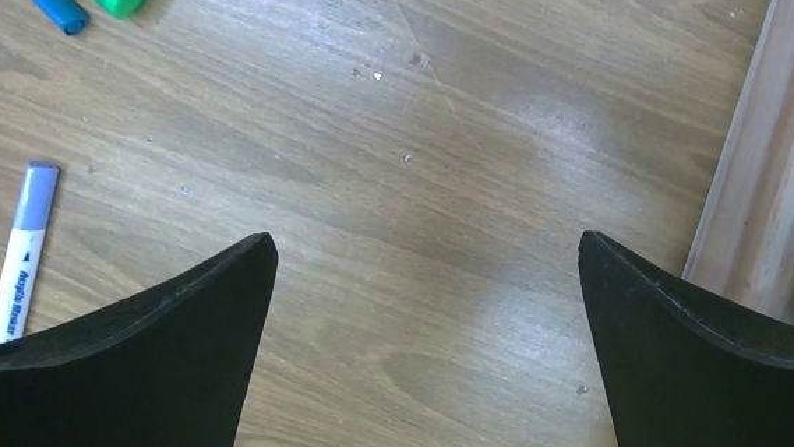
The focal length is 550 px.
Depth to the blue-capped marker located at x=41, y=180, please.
0.246 m

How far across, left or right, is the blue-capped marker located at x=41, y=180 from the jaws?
left by 0.177 m

